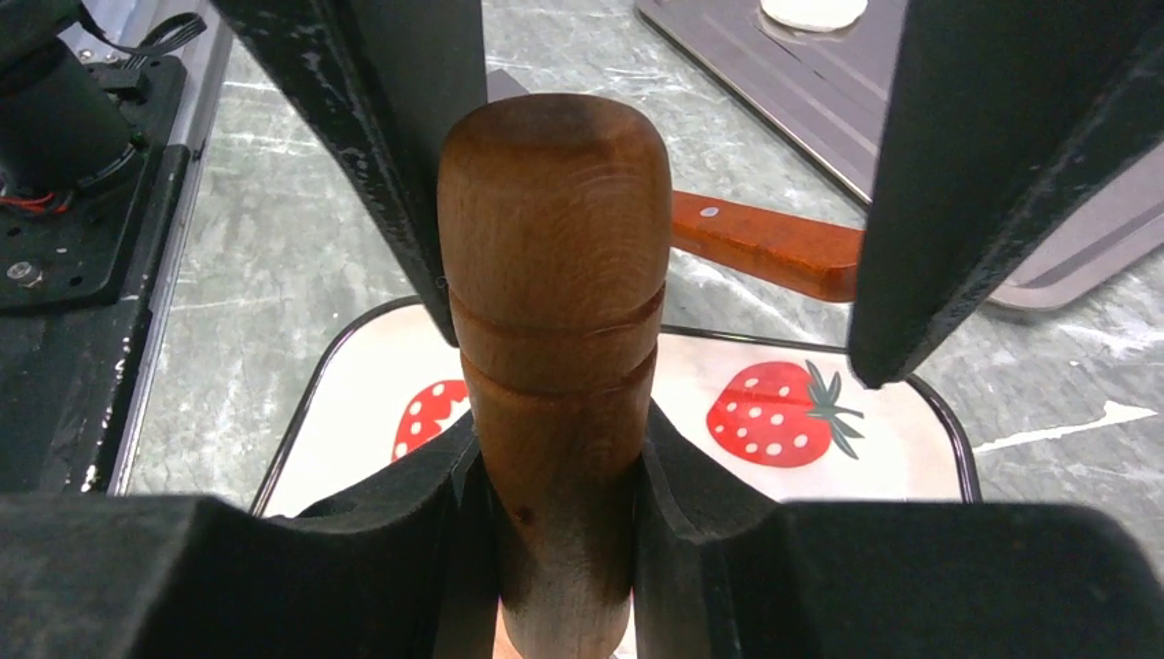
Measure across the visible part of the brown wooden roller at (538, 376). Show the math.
Actual size ≈ 2.5 cm
Endpoints: (466, 376), (651, 376)
Apparent size = 651 - 466 = 185 px
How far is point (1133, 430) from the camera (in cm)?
25.0
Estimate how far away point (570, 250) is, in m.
0.064
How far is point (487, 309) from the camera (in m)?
0.070
